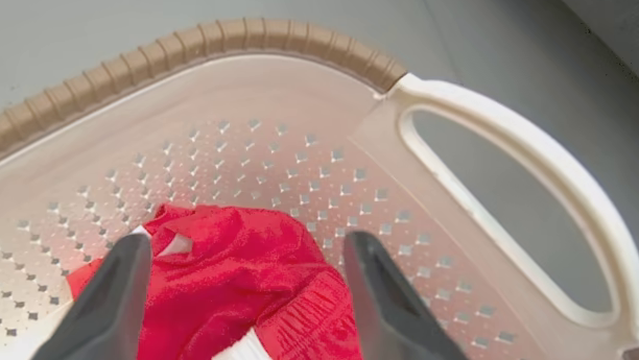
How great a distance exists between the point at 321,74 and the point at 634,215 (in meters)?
0.300

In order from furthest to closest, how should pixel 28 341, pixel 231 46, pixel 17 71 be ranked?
pixel 17 71, pixel 28 341, pixel 231 46

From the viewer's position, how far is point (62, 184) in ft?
0.612

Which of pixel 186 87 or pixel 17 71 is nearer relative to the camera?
pixel 186 87

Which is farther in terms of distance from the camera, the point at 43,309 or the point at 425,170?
the point at 43,309

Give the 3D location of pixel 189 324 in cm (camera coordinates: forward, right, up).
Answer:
(21.9, -5.7, -6.4)

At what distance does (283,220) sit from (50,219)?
10.5 centimetres

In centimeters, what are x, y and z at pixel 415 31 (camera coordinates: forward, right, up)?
(40.7, 7.2, 11.3)

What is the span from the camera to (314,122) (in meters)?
0.209

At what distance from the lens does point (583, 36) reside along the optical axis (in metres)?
0.439

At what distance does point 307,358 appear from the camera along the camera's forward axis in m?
0.183

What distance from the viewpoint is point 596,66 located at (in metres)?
0.430

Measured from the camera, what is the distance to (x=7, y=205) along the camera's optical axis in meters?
0.172

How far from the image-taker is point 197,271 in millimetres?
221

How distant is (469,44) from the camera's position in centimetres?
41.5

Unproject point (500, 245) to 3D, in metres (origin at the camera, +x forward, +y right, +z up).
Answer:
(0.187, 0.064, -0.023)

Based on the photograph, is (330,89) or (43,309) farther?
(43,309)

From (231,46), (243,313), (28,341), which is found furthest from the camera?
(28,341)

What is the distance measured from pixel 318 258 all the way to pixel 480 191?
0.536 feet

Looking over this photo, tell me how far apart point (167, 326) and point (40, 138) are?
0.100 m

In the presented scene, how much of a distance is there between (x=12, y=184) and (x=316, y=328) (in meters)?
0.120

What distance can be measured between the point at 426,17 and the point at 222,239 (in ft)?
0.893

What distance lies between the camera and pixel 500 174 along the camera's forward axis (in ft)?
1.239
